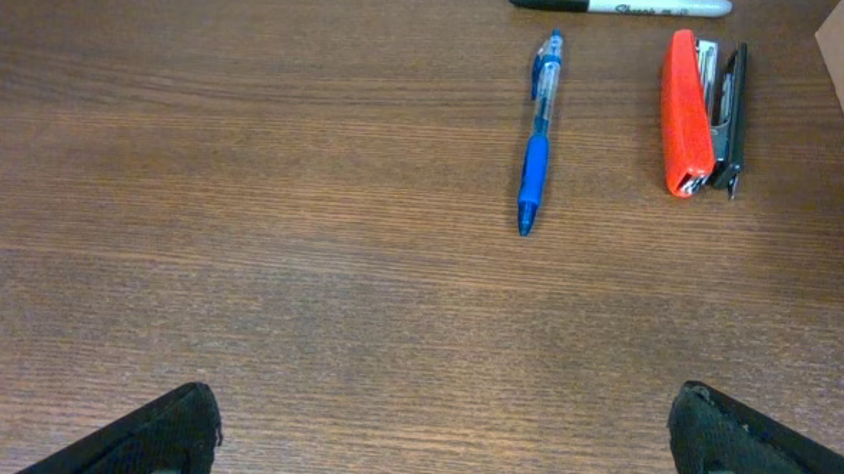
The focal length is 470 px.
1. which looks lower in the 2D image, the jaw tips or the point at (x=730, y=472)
The point at (x=730, y=472)
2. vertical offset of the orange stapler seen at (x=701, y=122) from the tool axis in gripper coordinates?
Up by 2.4 centimetres
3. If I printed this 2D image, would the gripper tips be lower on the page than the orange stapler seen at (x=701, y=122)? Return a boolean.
True
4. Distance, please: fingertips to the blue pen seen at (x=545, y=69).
Approx. 22.4 centimetres
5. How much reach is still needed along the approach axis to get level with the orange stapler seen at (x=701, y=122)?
Approx. 15.9 centimetres
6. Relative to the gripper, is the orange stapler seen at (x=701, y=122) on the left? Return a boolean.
False
